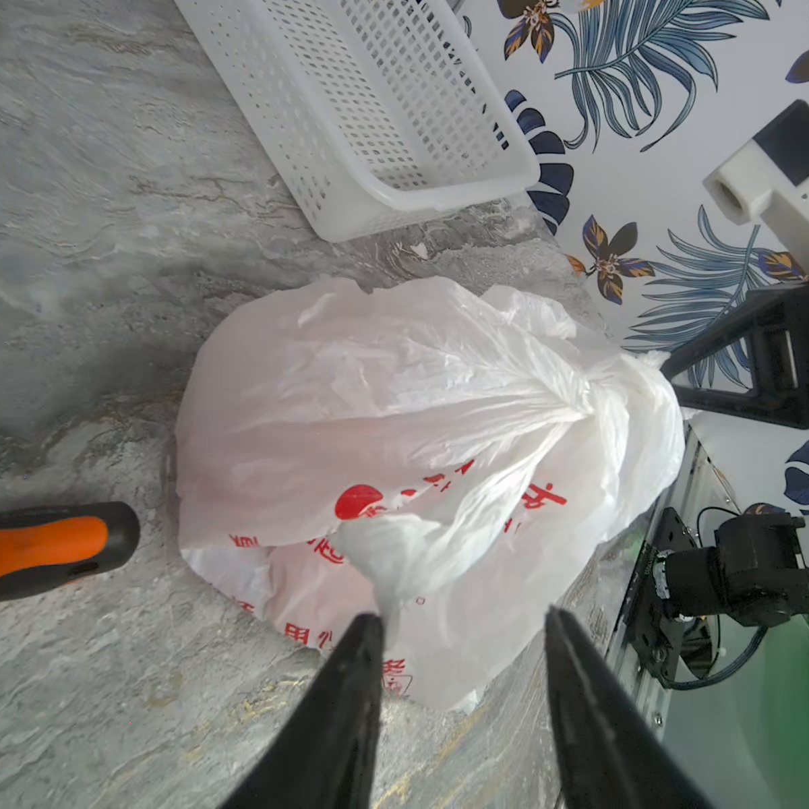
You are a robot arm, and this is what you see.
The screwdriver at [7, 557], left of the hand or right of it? left
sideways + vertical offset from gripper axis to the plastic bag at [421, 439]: left 1.6 centimeters and up 0.1 centimeters
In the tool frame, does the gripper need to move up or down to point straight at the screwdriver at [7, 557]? down
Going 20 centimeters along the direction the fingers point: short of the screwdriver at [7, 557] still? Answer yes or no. no
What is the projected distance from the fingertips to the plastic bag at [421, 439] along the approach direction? 6.9 centimeters
